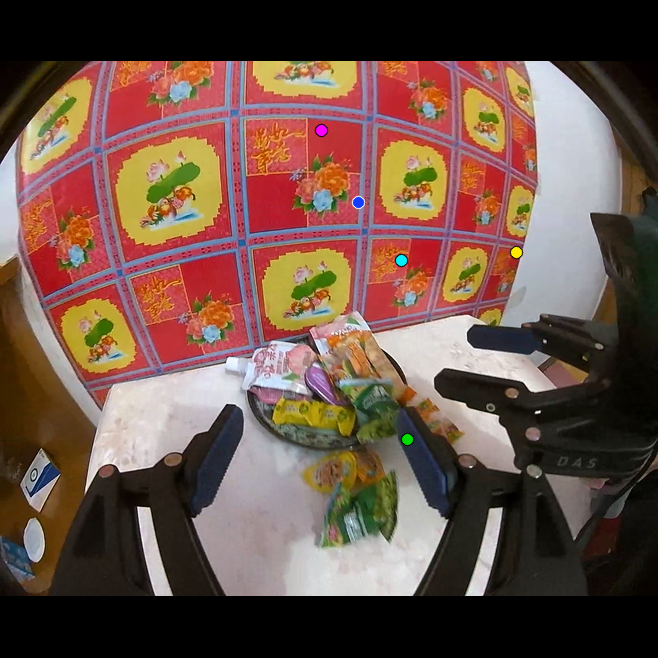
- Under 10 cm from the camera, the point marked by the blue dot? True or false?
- False
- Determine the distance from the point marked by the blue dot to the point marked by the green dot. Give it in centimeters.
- 26.3 cm
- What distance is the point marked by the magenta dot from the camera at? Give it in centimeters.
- 19.6 cm
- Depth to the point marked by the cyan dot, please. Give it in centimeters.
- 32.8 cm
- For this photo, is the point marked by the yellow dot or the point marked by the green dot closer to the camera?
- The point marked by the green dot
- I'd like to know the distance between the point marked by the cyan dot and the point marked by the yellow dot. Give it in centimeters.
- 32.9 cm
